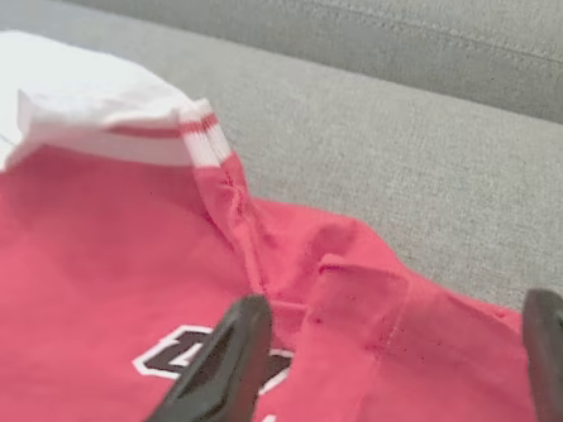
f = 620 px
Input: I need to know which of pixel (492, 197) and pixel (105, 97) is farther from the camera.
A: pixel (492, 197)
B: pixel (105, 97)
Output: A
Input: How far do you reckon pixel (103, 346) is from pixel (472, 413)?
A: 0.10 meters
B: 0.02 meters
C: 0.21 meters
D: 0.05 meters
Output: A
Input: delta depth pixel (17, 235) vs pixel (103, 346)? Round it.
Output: 0.03 meters
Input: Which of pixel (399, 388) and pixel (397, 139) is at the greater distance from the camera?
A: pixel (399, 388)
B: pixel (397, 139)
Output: B
